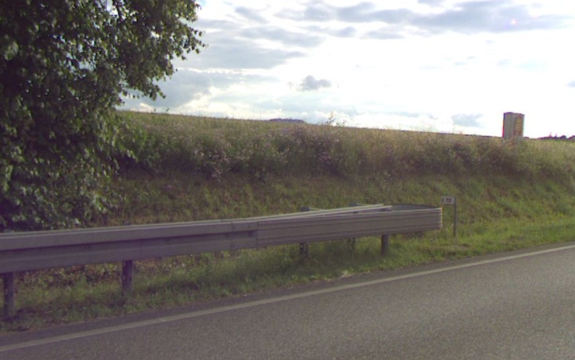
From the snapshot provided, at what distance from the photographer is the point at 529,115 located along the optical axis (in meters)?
23.5

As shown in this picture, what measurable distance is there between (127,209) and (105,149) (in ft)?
4.68

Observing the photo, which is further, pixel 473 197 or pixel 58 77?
pixel 473 197

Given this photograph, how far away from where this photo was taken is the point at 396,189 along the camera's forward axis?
1646cm

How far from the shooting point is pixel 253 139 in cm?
1495

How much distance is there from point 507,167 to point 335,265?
42.6 ft

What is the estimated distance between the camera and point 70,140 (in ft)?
31.1

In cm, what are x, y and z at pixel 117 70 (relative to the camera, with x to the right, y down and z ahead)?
(-254, -155, 1026)

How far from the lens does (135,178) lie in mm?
12043

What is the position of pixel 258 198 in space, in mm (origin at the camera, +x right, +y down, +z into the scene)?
(-573, 330, 13354)

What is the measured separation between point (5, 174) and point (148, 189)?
3805mm

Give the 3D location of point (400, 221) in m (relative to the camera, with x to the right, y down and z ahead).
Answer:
(1.57, 0.55, 10.15)

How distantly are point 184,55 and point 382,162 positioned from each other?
25.4ft

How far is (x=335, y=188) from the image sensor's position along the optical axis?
15133mm

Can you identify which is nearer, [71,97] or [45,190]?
[45,190]

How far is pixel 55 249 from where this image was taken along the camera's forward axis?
643 centimetres

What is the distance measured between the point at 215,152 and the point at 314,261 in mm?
4788

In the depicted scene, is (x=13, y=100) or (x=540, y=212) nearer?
(x=13, y=100)

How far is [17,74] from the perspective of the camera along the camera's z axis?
321 inches

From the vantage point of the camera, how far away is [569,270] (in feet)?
30.6

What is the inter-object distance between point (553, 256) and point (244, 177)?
5782mm

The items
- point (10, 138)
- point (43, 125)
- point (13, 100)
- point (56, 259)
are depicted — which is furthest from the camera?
point (43, 125)

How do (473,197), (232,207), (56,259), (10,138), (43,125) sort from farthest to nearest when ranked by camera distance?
(473,197)
(232,207)
(43,125)
(10,138)
(56,259)
